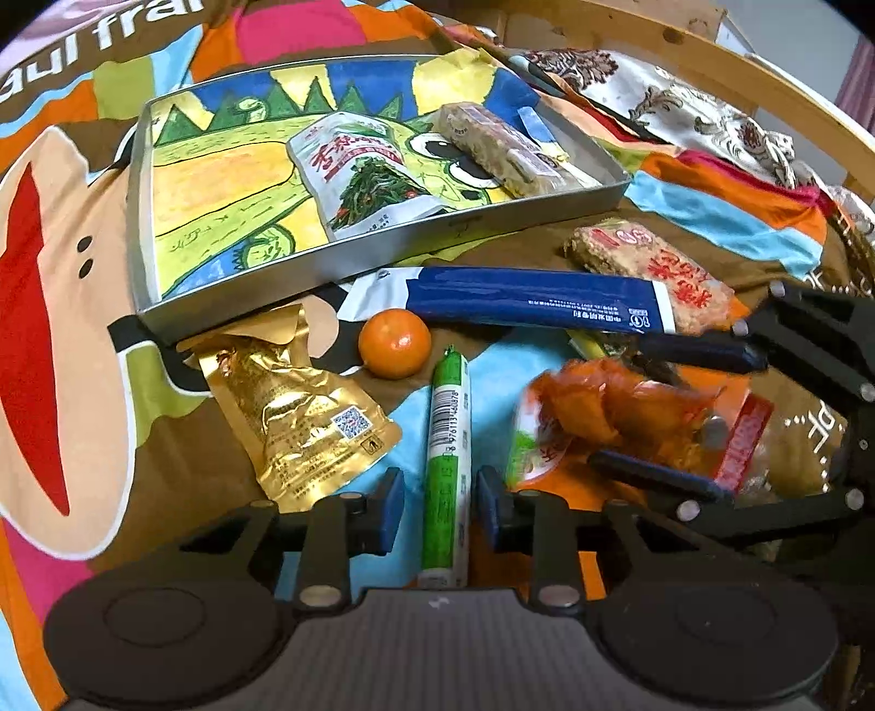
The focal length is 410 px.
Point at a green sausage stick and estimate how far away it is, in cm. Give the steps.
Pixel: (447, 464)
Opposite edges: (426, 467), (471, 470)
Span in pixels = √((471 - 426)² + (470 - 467)²) = 45 px
True span ≈ 1.6 cm
Depth = focal length × true span / span in pixels = 410 × 1.6 / 45 = 14.6 cm
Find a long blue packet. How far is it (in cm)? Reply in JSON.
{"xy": [525, 298], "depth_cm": 18.9}
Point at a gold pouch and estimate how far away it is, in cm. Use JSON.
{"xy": [296, 416], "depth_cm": 16.0}
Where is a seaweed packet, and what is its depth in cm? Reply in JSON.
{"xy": [360, 168], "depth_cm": 21.9}
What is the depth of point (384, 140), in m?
0.256
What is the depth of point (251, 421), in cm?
15.8
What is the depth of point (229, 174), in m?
0.234
